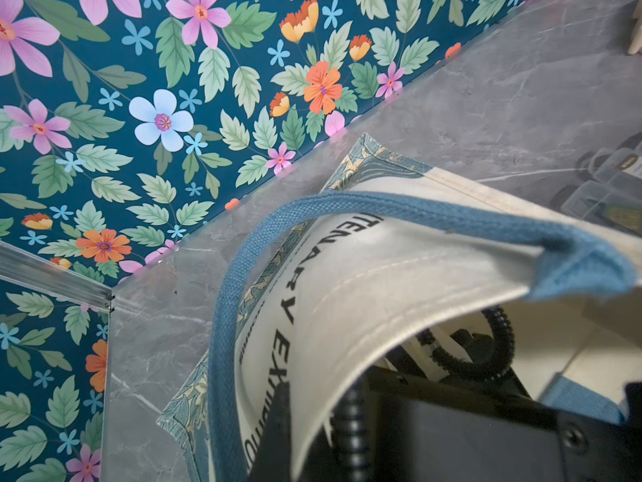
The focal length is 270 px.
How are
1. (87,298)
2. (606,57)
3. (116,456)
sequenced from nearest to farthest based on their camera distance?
(116,456), (606,57), (87,298)

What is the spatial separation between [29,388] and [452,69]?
0.870 meters

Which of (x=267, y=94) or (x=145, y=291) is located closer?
(x=267, y=94)

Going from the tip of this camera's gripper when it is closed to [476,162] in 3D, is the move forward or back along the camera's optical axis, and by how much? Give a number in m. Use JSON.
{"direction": "forward", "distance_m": 0.303}

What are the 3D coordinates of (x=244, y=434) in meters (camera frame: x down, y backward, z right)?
(0.086, -0.124, -0.037)

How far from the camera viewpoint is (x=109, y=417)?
0.392 metres

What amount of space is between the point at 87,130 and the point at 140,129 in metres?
0.068

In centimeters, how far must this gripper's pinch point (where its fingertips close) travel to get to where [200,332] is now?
37.0

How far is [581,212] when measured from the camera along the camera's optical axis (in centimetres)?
32.3

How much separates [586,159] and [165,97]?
562 mm

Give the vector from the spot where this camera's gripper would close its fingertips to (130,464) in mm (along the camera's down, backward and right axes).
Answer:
(237, -252, -255)

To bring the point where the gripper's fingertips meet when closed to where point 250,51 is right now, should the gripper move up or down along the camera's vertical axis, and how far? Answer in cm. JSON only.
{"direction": "up", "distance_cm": 31.6}

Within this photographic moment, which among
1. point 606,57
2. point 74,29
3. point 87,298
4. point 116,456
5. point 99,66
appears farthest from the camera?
point 87,298

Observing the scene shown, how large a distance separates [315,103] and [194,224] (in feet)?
1.064

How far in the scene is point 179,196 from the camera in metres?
0.486

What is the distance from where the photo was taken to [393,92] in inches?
21.02

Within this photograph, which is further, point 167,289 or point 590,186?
point 167,289

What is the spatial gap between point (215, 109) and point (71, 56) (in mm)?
179

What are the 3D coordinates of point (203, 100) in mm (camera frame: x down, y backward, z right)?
(-205, -407, -184)

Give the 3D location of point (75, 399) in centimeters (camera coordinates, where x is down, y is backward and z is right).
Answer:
(25.7, -42.9, -42.6)

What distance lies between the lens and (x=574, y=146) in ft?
1.200

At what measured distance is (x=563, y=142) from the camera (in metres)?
0.372

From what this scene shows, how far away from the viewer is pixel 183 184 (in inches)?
18.70

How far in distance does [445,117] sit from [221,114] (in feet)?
1.198

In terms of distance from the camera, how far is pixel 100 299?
532 mm

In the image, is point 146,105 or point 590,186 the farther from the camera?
point 146,105

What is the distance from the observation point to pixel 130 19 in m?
0.315
